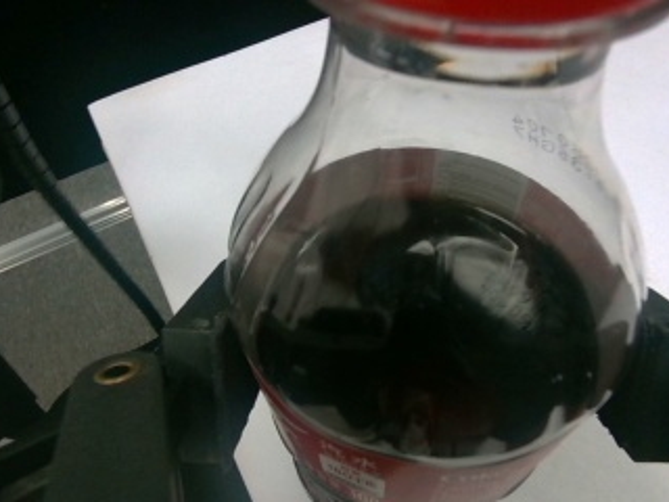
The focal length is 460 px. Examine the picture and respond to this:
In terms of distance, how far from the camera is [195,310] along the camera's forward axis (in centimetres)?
8.1

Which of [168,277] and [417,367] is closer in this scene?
[417,367]

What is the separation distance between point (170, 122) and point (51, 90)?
0.682m

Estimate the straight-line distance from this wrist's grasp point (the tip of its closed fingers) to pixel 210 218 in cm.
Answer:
21.4

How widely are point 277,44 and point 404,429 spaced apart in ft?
1.428

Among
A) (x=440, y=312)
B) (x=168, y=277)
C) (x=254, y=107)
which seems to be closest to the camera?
(x=440, y=312)

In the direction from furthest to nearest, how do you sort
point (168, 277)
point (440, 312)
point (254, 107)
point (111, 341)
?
point (111, 341) → point (254, 107) → point (168, 277) → point (440, 312)

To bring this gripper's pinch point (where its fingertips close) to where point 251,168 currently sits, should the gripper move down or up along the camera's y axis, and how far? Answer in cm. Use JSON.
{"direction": "up", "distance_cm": 6.5}

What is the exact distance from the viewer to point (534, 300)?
67 millimetres

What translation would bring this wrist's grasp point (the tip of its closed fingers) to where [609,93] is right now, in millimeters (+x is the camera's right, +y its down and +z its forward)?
(188, -125, 211)

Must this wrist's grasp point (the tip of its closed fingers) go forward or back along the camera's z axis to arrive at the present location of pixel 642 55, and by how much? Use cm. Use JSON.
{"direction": "forward", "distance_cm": 23.5}

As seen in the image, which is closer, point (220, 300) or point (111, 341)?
point (220, 300)

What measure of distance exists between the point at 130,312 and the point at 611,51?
40.31 inches

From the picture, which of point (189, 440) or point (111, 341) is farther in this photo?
point (111, 341)

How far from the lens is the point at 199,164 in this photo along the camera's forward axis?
1.107 ft

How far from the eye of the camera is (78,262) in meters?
1.182

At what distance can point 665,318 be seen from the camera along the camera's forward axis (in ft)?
0.244

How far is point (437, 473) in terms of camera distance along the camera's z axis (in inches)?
2.79

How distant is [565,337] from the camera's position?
0.068 metres

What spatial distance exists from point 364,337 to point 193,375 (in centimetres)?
2.9

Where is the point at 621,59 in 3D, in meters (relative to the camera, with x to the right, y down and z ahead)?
(0.232, -0.155, 0.347)

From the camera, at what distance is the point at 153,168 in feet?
1.120

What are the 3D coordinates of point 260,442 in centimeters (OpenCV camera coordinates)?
(-3.2, 8.4, 20.1)

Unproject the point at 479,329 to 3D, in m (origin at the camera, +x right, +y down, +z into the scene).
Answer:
(0.022, 0.012, 0.066)

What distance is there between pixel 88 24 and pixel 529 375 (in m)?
0.983

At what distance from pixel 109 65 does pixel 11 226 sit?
686 mm

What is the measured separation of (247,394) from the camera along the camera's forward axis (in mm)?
85
